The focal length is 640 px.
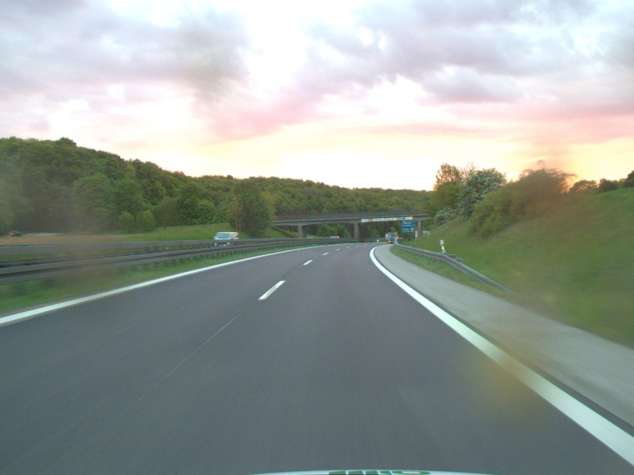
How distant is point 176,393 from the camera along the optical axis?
6260 millimetres

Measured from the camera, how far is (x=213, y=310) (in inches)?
513

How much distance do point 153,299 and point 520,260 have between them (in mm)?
16102

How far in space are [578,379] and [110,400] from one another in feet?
15.9

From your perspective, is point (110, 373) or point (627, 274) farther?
point (627, 274)

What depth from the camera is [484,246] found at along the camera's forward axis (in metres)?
38.2

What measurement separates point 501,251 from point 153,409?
28867 mm

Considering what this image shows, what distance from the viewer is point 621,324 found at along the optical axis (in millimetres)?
10091

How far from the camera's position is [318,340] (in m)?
9.32

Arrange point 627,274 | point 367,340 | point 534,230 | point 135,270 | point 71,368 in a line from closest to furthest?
point 71,368 < point 367,340 < point 627,274 < point 135,270 < point 534,230

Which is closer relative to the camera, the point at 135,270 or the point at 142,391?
the point at 142,391

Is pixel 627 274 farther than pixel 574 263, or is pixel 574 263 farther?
pixel 574 263

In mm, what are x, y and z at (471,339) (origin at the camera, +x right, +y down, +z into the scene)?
(2321, 1463, 9517)

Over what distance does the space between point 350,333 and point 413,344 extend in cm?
128

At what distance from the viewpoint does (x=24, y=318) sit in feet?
37.4

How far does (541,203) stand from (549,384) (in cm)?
3473

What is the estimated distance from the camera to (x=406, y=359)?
25.9 ft

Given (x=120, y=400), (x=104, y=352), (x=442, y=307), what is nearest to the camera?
(x=120, y=400)

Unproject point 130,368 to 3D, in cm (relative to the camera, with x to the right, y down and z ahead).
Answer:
(-212, 142, 739)

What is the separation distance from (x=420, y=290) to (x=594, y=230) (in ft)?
35.1

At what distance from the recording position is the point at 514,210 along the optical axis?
42.0 metres

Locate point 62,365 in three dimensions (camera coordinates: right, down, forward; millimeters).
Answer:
(-2924, 1407, 7517)

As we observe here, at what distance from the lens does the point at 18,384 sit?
658 cm
